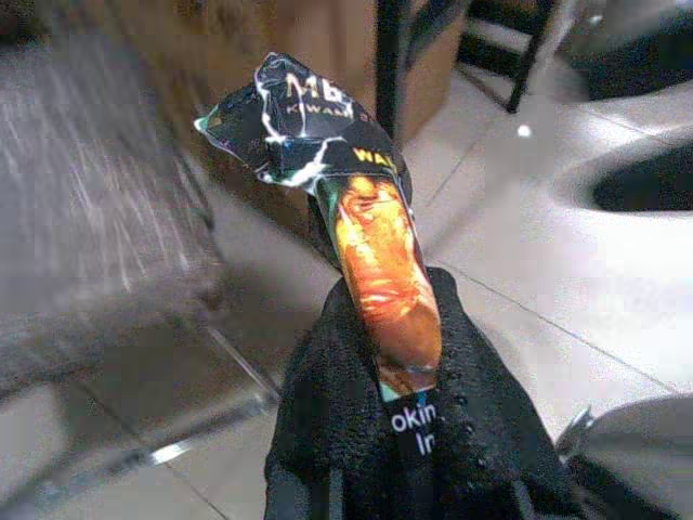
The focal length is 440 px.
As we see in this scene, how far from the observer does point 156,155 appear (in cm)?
40.8

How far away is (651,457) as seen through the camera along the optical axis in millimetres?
299

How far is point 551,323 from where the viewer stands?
0.77 meters

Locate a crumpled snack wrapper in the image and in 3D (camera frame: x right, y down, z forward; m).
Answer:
(347, 206), at (-0.001, -0.008, 0.068)

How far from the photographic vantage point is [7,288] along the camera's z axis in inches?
13.16

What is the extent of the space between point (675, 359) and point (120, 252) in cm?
84.3

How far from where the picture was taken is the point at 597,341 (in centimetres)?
75.4

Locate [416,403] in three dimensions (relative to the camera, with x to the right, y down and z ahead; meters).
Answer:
(0.009, 0.019, 0.059)

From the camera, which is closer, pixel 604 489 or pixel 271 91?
pixel 271 91

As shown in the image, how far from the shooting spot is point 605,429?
34.4 cm

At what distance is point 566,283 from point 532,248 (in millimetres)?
87

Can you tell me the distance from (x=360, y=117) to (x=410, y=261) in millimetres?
35

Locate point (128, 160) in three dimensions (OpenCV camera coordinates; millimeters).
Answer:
(-200, -90, 392)

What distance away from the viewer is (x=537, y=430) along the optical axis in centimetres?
5.9

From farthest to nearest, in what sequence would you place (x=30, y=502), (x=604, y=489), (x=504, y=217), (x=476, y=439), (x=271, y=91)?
(x=504, y=217), (x=30, y=502), (x=604, y=489), (x=271, y=91), (x=476, y=439)

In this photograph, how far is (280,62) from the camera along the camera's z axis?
0.09 metres

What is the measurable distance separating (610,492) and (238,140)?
0.39 m
